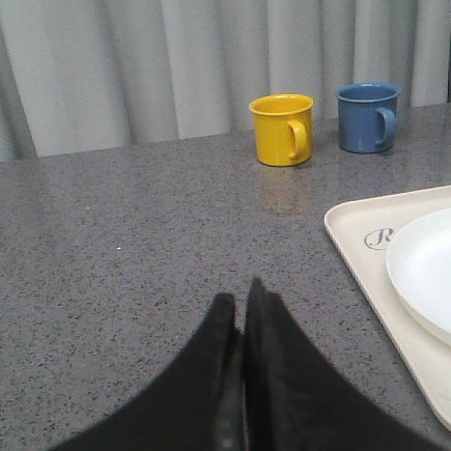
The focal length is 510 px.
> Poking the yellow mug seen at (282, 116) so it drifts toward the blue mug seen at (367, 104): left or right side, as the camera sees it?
Left.
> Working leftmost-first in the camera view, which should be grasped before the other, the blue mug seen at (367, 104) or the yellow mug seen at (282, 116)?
The yellow mug.
